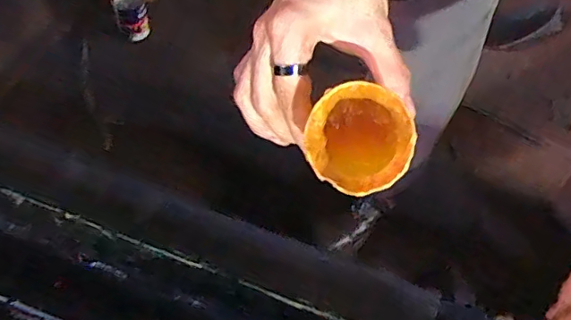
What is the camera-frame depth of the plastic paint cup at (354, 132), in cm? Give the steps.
Edge pixels: (359, 80), (359, 197)
True size across the line of sight ~ 7.0 cm
Apparent size = 197 - 80 = 117 px
Focal length ~ 500 px
Distance from the camera = focal length * true size / apparent size = 500 * 7.0 / 117 = 29.9 cm
